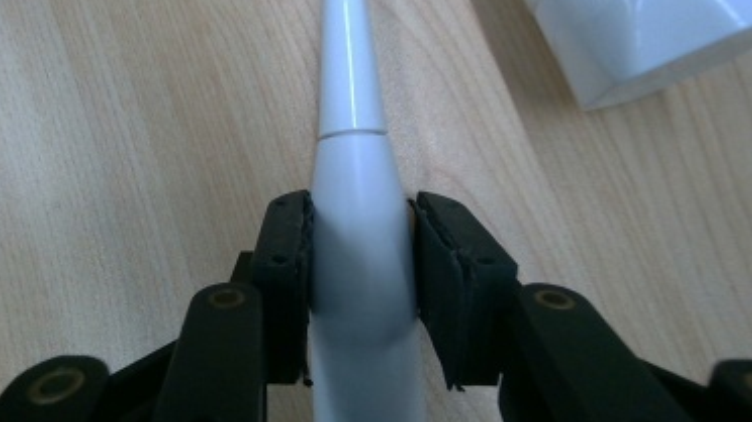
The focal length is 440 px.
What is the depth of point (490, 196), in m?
0.11
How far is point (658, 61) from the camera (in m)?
0.08
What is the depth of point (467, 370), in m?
0.07
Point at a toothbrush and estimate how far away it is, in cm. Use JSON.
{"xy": [364, 354], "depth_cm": 8.6}
